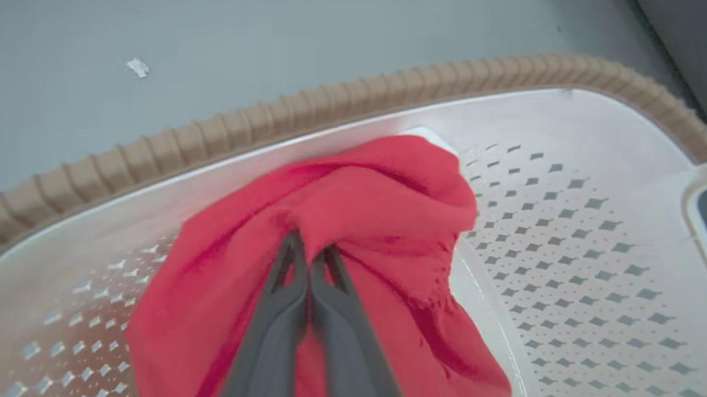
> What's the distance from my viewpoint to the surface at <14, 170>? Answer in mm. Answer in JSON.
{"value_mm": 190}
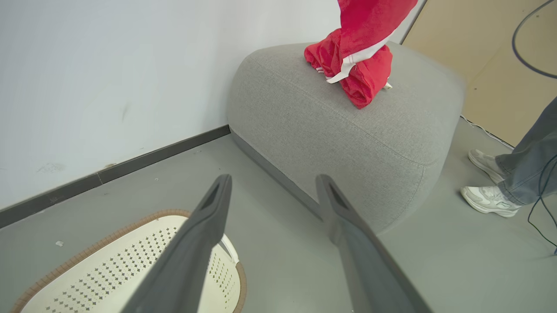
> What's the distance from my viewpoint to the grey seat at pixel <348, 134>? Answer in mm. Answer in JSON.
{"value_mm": 431}
